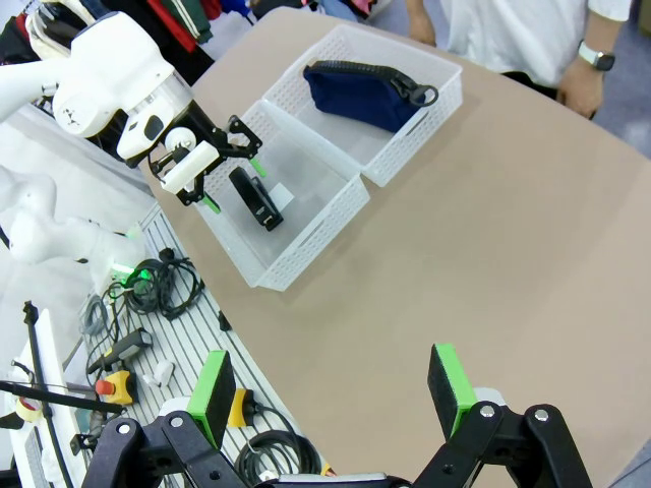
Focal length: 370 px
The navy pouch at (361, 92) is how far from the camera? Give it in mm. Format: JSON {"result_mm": 529}
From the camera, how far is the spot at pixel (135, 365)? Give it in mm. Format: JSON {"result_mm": 835}
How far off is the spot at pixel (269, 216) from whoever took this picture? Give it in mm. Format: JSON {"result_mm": 574}
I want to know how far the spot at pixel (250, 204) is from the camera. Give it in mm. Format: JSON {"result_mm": 583}
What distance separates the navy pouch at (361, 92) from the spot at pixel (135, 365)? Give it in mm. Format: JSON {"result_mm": 821}
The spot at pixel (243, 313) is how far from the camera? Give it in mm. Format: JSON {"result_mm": 571}
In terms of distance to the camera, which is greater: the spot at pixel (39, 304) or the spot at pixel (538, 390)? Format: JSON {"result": "spot at pixel (39, 304)"}
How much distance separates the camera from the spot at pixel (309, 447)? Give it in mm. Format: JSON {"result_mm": 573}
